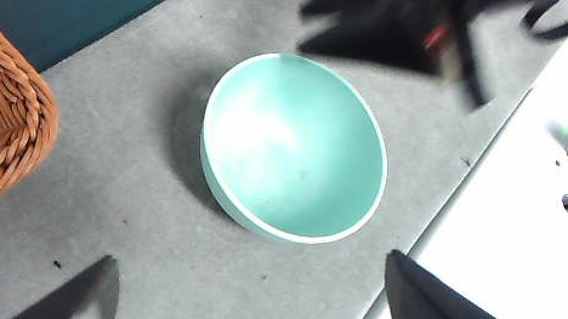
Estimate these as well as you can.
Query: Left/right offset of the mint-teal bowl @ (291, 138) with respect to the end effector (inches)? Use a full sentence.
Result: Measured left/right from the fingertips, the mint-teal bowl @ (291, 138) sits 1.0 in right.
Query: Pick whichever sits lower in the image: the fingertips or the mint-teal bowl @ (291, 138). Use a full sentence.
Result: The fingertips are lower in the image.
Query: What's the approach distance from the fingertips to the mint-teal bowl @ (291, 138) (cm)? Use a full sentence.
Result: The along-axis distance from the fingertips to the mint-teal bowl @ (291, 138) works out to 26.3 cm.
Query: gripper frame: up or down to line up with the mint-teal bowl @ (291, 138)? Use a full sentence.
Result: In the tool frame, the vertical direction toward the mint-teal bowl @ (291, 138) is down.
